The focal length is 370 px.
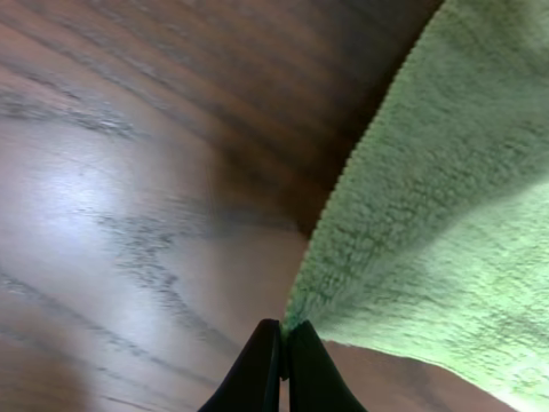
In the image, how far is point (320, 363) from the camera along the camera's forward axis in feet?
0.224

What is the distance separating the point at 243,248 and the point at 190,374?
5.6cm

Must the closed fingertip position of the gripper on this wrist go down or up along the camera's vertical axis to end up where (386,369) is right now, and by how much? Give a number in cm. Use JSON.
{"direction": "down", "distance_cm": 3.5}

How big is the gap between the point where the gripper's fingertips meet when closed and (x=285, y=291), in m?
0.043

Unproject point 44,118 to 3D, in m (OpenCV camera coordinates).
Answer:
(-0.068, -0.026, 0.110)

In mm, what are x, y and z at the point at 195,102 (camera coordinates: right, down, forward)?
(-24, -32, 115)

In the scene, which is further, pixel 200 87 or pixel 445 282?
pixel 445 282

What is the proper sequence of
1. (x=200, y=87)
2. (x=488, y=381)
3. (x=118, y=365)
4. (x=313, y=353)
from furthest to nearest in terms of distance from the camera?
(x=488, y=381) → (x=118, y=365) → (x=200, y=87) → (x=313, y=353)

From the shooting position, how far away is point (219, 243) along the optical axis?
0.129 m

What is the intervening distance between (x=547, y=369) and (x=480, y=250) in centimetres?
7.7

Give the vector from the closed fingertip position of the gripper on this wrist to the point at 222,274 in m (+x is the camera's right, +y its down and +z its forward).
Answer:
(-0.019, -0.010, 0.037)

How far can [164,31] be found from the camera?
0.108 meters

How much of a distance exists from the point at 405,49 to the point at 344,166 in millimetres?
42

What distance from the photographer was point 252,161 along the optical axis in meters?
0.122

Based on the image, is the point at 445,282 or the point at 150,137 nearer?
the point at 150,137

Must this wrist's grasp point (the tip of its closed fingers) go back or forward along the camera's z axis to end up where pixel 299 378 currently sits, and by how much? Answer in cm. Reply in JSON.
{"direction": "back", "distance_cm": 3.1}

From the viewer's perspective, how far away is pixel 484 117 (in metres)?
0.122

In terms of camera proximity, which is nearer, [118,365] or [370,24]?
[370,24]

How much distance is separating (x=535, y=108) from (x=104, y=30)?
0.454 feet

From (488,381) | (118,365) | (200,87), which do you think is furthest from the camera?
(488,381)

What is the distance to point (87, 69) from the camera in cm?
10.8

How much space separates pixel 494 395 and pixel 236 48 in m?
0.184

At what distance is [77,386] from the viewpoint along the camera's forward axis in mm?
137

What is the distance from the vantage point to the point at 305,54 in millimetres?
115

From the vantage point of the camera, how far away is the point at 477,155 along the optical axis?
126 mm

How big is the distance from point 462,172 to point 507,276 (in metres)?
0.050

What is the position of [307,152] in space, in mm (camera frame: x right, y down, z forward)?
(11, -18, 124)
